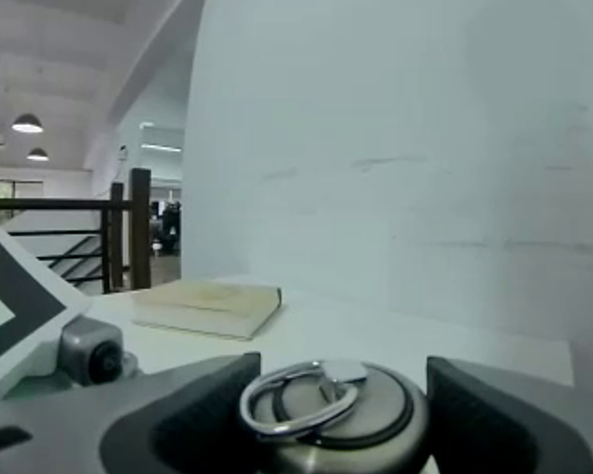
Which object lies further away from the lens, point (85, 101) or point (350, 327)?
=> point (85, 101)
Could you estimate how far point (310, 119) is from the camera?
=> Around 67.4cm.
Is it more than 22cm from the camera to point (559, 237)? Return a boolean.
=> True
Given point (138, 131) and point (350, 355), return the one closer to the camera.
=> Going with point (350, 355).
What's the z-distance of point (237, 78) from the camera?
=> About 94.2cm.
